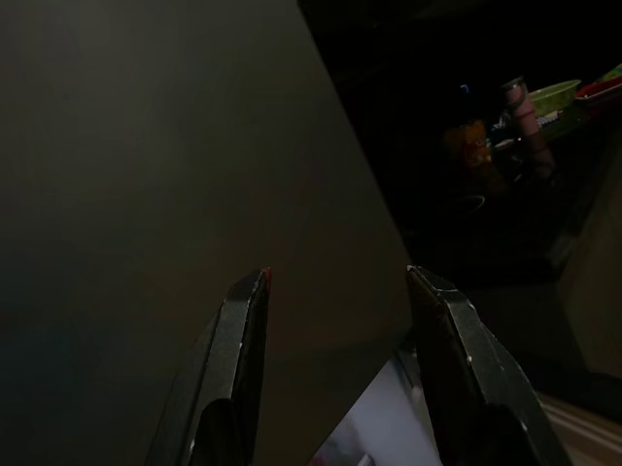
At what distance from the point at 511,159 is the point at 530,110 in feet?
0.438

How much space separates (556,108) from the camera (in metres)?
0.987

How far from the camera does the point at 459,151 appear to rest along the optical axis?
947mm

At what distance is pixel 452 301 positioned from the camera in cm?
8.4

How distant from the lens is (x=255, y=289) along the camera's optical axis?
92mm

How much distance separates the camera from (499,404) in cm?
6.5

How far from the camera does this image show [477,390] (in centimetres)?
6.8

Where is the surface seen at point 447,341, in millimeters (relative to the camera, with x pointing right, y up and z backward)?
(29, -22, -79)

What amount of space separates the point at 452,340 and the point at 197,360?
5.0cm

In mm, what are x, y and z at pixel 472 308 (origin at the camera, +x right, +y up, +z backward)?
(35, -16, -83)

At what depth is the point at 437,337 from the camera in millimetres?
85

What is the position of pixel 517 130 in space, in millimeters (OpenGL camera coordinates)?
(507, 254, -929)

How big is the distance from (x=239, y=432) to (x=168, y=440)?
0.016 metres

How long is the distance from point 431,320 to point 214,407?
0.169 ft

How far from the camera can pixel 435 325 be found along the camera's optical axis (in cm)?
8.7

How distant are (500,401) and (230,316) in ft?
0.175

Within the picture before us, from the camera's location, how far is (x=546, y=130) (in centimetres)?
93.3

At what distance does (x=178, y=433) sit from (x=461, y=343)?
0.054m
